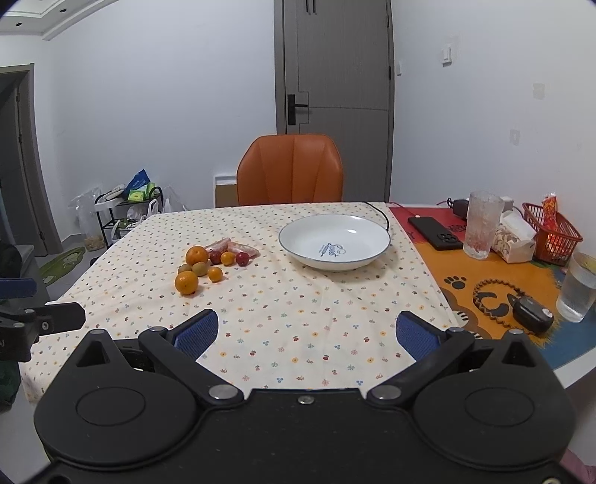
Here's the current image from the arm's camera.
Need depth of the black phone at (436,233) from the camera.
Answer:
about 590 millimeters
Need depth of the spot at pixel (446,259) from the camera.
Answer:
about 502 millimeters
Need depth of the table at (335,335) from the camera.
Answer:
about 340 millimeters
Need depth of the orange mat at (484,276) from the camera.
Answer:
about 443 millimeters
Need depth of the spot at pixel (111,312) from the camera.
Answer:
about 364 millimeters
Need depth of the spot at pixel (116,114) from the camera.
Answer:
about 1765 millimeters
